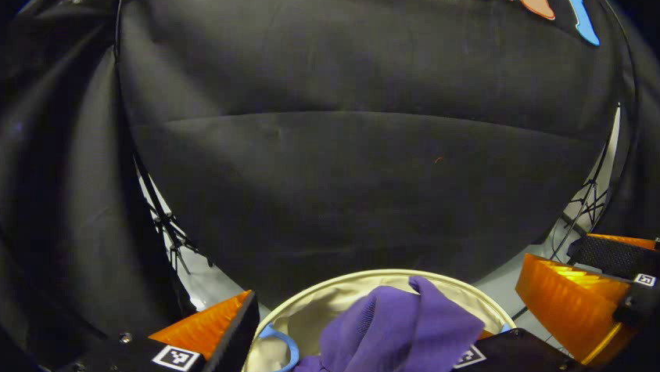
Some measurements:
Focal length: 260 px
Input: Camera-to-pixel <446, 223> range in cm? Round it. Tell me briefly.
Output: 53 cm.
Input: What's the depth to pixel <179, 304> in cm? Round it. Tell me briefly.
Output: Close to 48 cm.
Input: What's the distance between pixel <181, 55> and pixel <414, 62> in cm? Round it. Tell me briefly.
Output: Best guess: 43 cm.
